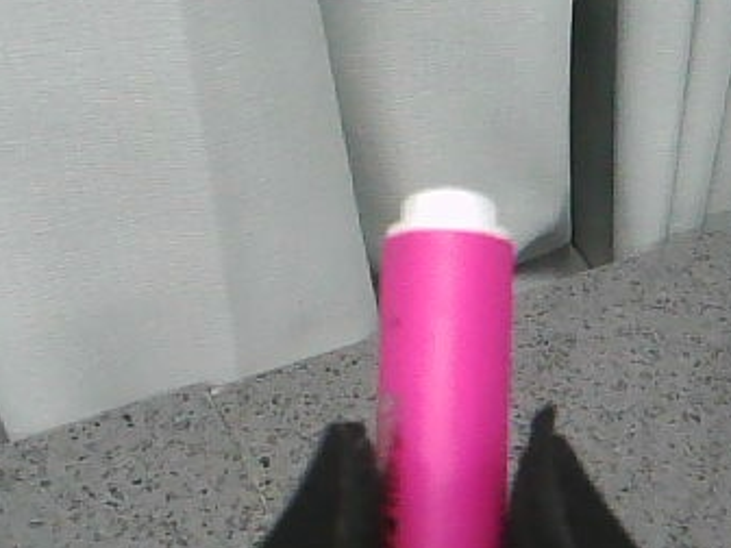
1. From this vantage point, how far off is pixel (44, 412)?
I'd say 34.2 centimeters.
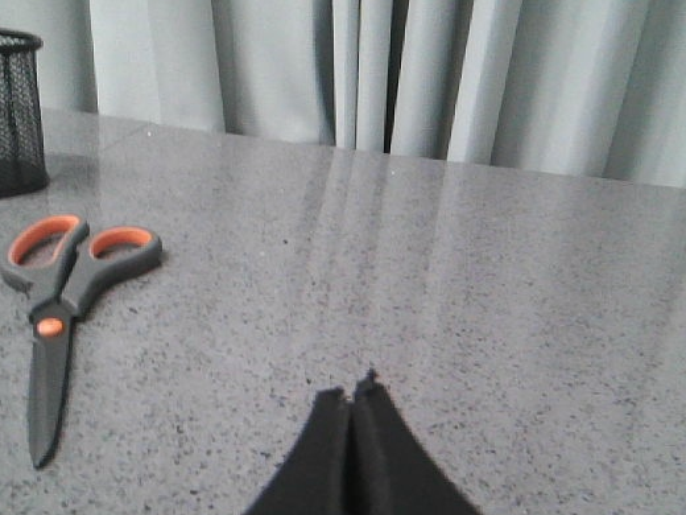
2. From this vantage point, how far off is pixel (384, 357)?
I'd say 30.2 centimeters.
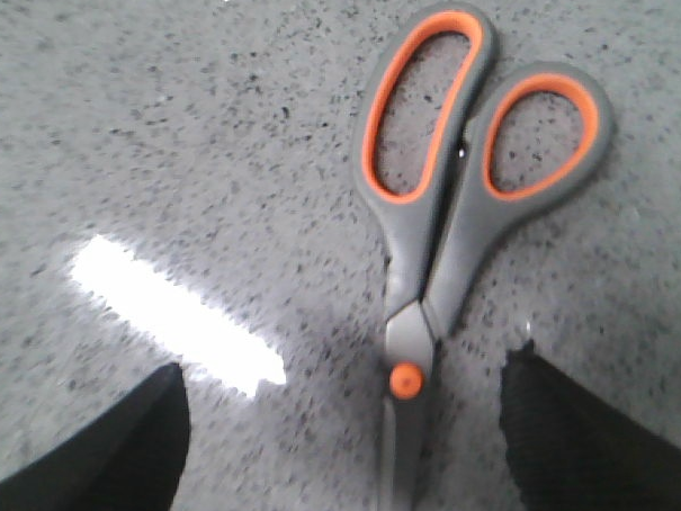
3. From this vantage point, how far off is pixel (541, 99)?
I'd say 18.2 centimeters.
